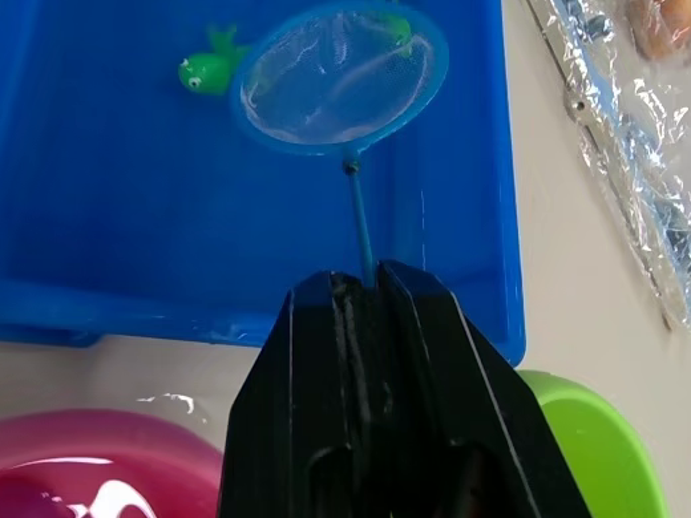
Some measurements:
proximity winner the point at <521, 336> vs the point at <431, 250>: the point at <521, 336>
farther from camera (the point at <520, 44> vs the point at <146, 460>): the point at <520, 44>
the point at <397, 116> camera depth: 17.3 cm
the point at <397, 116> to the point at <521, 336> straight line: 10.2 cm
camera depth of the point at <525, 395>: 6.4 cm
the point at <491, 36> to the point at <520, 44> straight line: 19.7 cm
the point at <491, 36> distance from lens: 23.9 cm
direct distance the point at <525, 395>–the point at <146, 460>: 10.8 cm
